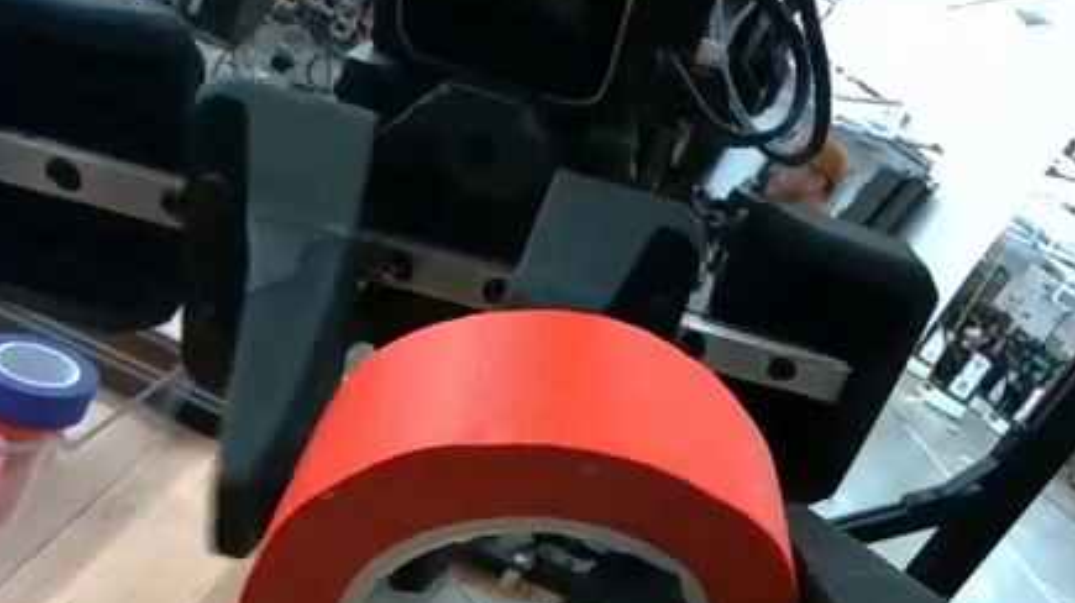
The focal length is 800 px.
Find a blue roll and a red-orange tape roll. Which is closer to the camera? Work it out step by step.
Blue roll: at (33, 381), depth ~ 44.2 cm
Red-orange tape roll: at (527, 421), depth ~ 8.0 cm
Comparison: 8.0 < 44.2
Answer: red-orange tape roll
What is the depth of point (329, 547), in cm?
8.3
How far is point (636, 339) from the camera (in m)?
0.098
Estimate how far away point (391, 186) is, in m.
0.163
